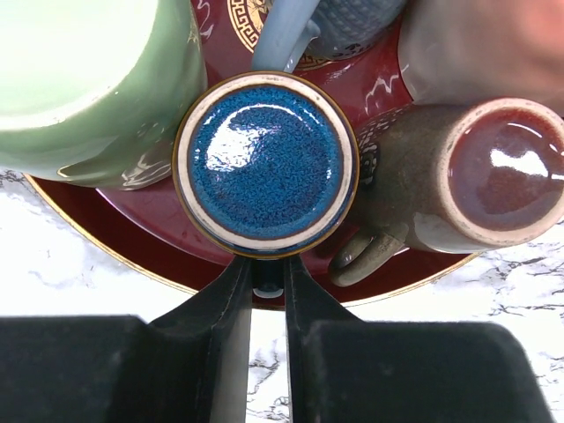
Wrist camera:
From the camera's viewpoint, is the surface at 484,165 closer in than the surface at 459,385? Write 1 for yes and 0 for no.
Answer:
0
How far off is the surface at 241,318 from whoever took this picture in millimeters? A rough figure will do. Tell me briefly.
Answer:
99 millimetres or so.
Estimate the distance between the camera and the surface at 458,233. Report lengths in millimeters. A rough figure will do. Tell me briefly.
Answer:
Its depth is about 99 millimetres.
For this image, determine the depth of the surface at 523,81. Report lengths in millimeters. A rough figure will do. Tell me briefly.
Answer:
Its depth is about 114 millimetres.
